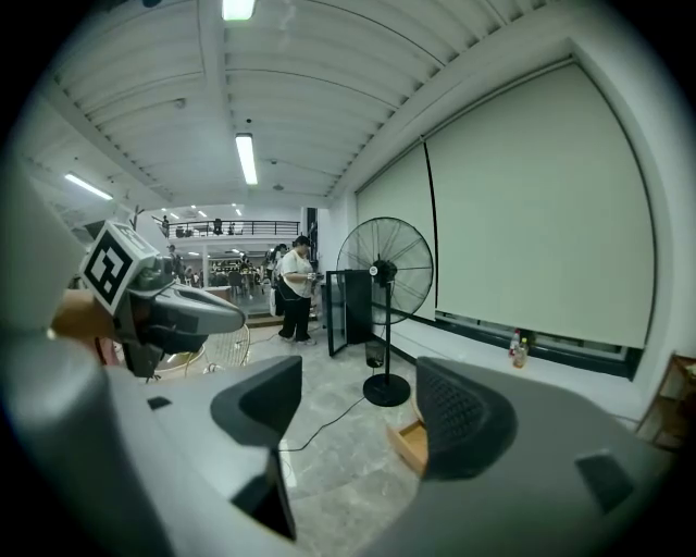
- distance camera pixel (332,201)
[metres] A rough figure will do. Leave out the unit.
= 3.8
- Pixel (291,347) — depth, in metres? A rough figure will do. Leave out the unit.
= 2.1
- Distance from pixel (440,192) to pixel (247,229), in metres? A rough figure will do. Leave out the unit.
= 4.3
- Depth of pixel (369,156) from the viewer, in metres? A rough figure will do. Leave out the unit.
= 2.2
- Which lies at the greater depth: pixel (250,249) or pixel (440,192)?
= pixel (250,249)
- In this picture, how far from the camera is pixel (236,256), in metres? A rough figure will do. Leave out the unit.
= 3.7
